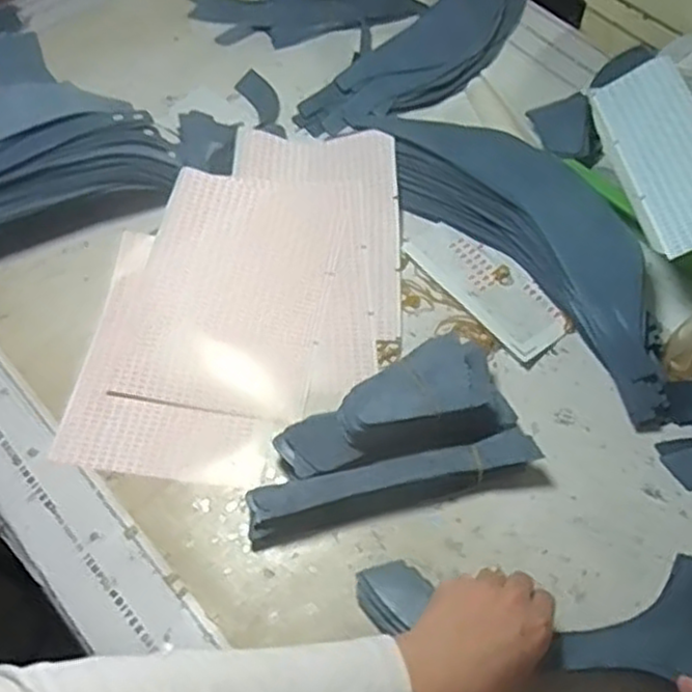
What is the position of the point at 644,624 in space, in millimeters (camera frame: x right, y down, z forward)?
(192, 179, 487)

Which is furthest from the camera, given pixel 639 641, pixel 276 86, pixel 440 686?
pixel 276 86

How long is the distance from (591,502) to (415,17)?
0.525 m

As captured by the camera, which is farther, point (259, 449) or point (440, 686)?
point (259, 449)

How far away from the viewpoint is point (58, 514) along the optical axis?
0.532 m

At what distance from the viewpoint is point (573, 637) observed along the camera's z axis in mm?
478

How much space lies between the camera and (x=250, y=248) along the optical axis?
2.079 feet

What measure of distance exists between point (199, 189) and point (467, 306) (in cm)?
24.6

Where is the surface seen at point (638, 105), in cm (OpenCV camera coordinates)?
(25.0, -20.6, 64.0)

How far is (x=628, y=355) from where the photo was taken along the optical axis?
565mm

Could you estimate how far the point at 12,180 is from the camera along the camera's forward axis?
586mm

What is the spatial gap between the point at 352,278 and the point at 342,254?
0.025m

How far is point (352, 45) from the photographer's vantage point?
76.5cm

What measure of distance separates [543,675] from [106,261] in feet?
1.497

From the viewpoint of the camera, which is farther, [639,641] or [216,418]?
[216,418]

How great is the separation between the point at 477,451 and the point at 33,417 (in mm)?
329

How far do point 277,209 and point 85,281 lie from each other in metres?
0.170

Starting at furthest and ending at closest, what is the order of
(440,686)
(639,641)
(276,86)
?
(276,86), (639,641), (440,686)

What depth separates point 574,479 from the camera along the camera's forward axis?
0.556 metres

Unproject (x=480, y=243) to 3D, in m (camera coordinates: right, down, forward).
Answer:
(0.118, -0.090, 0.658)

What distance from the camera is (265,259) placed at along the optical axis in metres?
0.632

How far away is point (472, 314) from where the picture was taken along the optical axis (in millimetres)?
613
